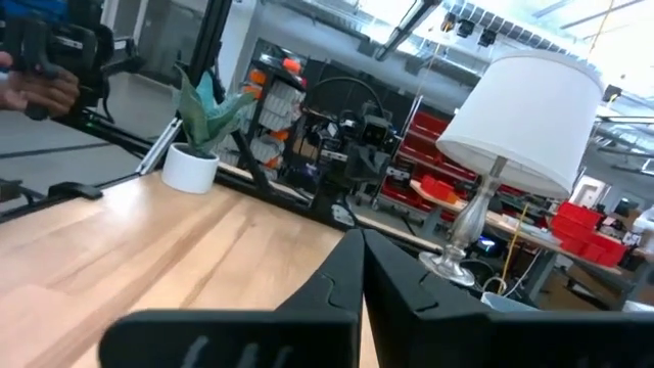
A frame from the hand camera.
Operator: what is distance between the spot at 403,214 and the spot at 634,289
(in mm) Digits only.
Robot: 2579
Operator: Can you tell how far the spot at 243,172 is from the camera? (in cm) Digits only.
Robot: 85.2
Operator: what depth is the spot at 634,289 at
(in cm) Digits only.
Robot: 278.4
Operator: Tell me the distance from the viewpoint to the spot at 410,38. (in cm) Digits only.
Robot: 462.7
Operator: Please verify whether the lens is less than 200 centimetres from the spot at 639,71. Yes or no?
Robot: no
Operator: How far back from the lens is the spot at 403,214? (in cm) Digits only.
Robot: 482.9
